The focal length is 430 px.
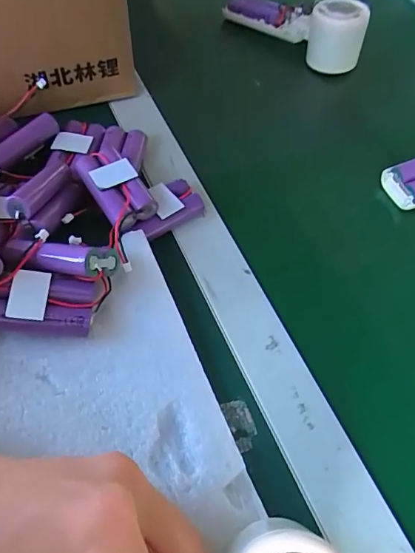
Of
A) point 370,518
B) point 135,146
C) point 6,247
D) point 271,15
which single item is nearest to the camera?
point 370,518

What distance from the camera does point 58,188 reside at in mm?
311

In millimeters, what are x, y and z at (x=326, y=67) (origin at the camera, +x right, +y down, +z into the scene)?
(126, -221, 457)

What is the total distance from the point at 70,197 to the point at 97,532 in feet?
0.77

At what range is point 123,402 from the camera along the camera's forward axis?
0.829 ft

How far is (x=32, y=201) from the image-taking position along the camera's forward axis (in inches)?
11.20

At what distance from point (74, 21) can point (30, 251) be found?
0.27 metres

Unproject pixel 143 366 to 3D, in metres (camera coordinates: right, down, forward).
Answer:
(-0.039, 0.055, 0.264)

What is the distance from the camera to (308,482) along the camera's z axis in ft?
0.81

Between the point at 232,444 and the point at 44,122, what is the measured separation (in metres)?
0.28

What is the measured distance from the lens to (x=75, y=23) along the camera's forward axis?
1.341 feet

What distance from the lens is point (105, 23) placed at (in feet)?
1.40

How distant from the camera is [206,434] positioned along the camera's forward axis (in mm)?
248

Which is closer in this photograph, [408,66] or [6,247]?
[6,247]

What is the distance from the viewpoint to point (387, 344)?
620 mm

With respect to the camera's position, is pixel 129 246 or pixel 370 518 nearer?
pixel 370 518

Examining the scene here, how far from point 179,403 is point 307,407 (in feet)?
0.26

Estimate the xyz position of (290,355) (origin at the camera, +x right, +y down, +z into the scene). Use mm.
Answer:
(54, 52, 287)

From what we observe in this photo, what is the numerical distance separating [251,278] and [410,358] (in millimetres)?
411

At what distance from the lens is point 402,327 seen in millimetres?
615

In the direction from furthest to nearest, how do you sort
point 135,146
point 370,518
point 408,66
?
point 408,66, point 135,146, point 370,518

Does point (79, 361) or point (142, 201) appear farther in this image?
point (142, 201)

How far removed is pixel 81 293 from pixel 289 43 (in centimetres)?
38.0
